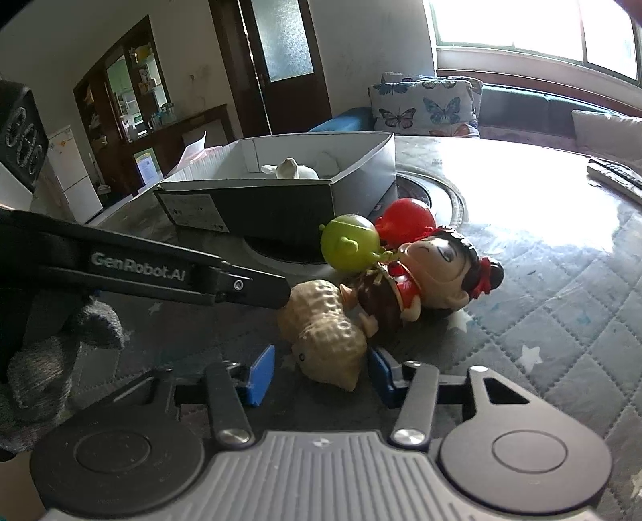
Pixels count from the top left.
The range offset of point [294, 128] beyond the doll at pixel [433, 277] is 84 inches.
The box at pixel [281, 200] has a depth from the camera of 10 inches.
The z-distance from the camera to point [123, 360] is 9 inches.
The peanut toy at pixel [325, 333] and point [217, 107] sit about 102 inches from each other.
